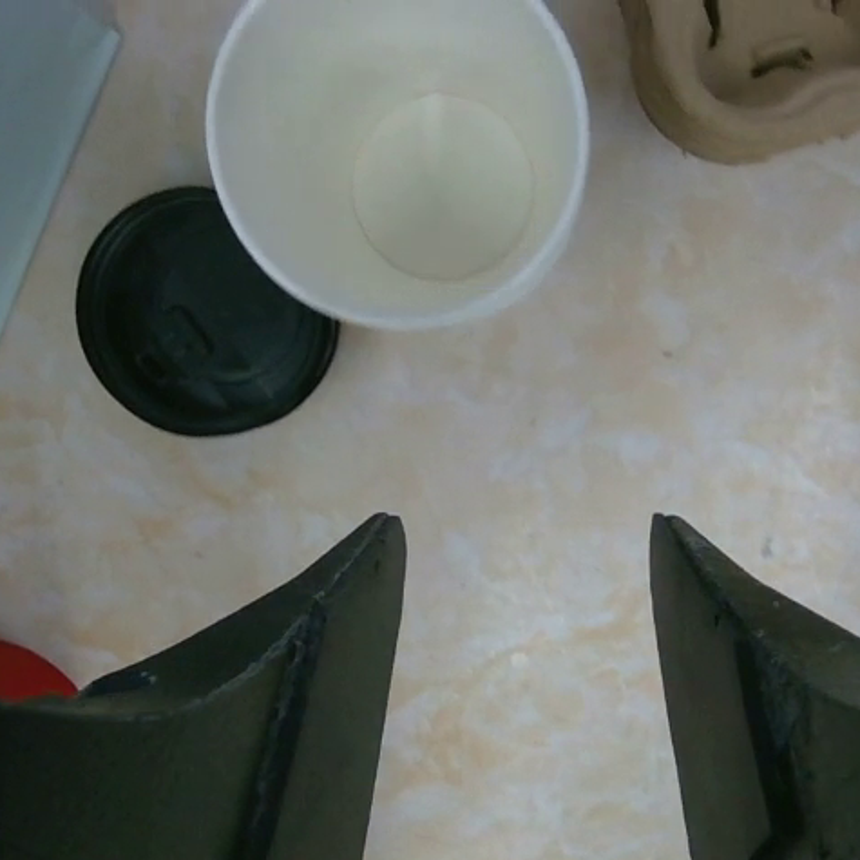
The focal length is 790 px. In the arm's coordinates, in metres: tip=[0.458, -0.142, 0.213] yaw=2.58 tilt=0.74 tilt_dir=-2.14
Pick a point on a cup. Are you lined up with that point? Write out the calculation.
Cup: pixel (435, 198)
Spot straight below the gripper: (520, 423)
Error right in the image ≈ -0.034 m
Error up in the image ≈ 0.091 m
Image right, in the arm's axes = (cos(yaw), sin(yaw)) = (cos(2.58), sin(2.58)) = (-0.846, 0.533)
Image up, in the arm's axes = (-sin(yaw), cos(yaw)) = (-0.533, -0.846)
Move = error right · image right + error up · image up = -0.034 · (-0.846, 0.533) + 0.091 · (-0.533, -0.846) = (-0.020, -0.095) m
Target = tip + move = (0.458, -0.142) + (-0.020, -0.095) = (0.438, -0.237) m
Distance to move = √((-0.020)² + (-0.095)²) = 0.097 m
Lined up (within 0.02 m)? 0.097 ≥ 0.02, so no
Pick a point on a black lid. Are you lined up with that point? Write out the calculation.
Black lid: pixel (205, 344)
Spot straight below the gripper: (520, 423)
Error right in the image ≈ -0.122 m
Error up in the image ≈ 0.034 m
Image right, in the arm's axes = (cos(yaw), sin(yaw)) = (cos(2.58), sin(2.58)) = (-0.846, 0.533)
Image up, in the arm's axes = (-sin(yaw), cos(yaw)) = (-0.533, -0.846)
Move = error right · image right + error up · image up = -0.122 · (-0.846, 0.533) + 0.034 · (-0.533, -0.846) = (0.085, -0.094) m
Target = tip + move = (0.458, -0.142) + (0.085, -0.094) = (0.543, -0.236) m
Distance to move = √(0.085² + (-0.094)²) = 0.127 m
Lined up (within 0.02 m)? 0.127 ≥ 0.02, so no
